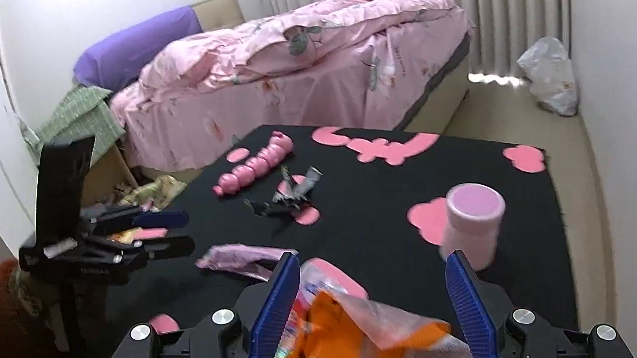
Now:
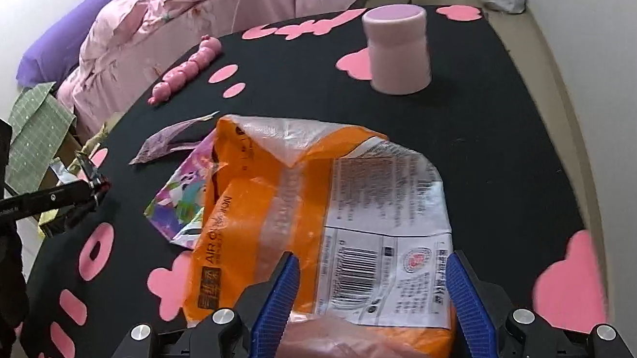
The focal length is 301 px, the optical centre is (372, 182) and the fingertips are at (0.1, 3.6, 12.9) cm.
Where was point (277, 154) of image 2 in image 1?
[370, 334]
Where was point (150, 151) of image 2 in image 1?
[221, 264]
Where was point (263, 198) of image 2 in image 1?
out of view
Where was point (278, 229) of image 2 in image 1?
out of view
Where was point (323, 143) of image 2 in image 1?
[410, 339]
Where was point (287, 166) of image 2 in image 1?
[378, 347]
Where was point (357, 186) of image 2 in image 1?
out of view
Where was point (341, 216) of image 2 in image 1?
out of view
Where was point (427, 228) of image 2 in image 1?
out of view
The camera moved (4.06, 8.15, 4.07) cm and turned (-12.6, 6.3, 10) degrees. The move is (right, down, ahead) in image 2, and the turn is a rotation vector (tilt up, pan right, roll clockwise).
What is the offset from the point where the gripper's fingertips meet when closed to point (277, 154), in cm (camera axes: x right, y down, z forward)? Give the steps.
Match in image 1: (370, 334)
Lens distortion: too large to triangulate
Depth: about 16.3 cm
Right of the camera: about -5.3 cm
Down from the camera: about -1.6 cm
From the fingertips = (right, down, depth) - fingertips = (-5.3, -1.6, 16.3) - (0.1, 3.6, 12.9) = (-5.4, -5.2, 3.4) cm
Between the fingers? no
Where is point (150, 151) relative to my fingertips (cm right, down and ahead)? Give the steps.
Match in image 1: (221, 264)
Lens distortion: too large to triangulate
Depth: about 23.2 cm
Right of the camera: about -21.5 cm
Down from the camera: about -3.0 cm
From the fingertips = (right, down, depth) - fingertips = (-21.5, -3.0, 23.2) - (0.1, 3.6, 12.9) = (-21.6, -6.6, 10.3) cm
Between the fingers? no
